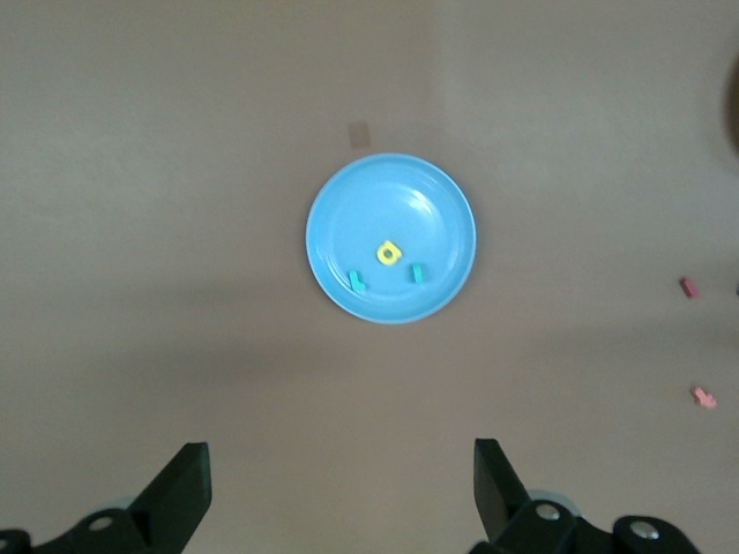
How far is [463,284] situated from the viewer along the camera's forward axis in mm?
554

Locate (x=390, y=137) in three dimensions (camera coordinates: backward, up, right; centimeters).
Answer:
(-52.5, 16.9, 2.1)

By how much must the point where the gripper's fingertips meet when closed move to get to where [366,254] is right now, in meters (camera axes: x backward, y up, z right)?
(-0.377, 0.095, 0.002)

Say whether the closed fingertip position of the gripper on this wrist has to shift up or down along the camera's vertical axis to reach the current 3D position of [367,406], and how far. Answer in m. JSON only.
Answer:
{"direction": "down", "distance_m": 0.100}

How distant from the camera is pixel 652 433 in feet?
1.921

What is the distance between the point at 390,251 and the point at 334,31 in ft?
0.848

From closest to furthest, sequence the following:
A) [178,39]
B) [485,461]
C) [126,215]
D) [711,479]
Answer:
[485,461], [178,39], [126,215], [711,479]

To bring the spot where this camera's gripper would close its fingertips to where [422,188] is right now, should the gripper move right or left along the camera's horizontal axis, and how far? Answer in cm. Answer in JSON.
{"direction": "right", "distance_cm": 6.8}

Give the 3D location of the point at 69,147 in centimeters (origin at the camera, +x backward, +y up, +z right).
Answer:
(-52.7, 16.1, -36.1)

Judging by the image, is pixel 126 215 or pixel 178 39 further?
pixel 126 215

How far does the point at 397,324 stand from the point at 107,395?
388 mm

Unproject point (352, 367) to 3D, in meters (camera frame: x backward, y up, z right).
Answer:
(-0.571, -0.109, -0.026)

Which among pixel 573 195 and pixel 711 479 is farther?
pixel 711 479

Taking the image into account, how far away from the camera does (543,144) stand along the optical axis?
0.526 meters

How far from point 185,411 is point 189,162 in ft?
1.040

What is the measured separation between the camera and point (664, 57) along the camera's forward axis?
0.511 meters

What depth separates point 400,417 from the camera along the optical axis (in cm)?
58.2

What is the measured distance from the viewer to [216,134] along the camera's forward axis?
52.5 cm

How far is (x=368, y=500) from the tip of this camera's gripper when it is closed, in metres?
0.495

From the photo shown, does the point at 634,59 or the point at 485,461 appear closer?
the point at 485,461

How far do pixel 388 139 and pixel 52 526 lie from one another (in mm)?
683

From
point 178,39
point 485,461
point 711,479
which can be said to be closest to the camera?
point 485,461

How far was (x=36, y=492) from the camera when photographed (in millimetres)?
599

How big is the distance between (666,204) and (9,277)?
814 mm

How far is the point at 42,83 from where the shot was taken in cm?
51.6

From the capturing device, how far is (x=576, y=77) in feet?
1.687

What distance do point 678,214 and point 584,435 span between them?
304 millimetres
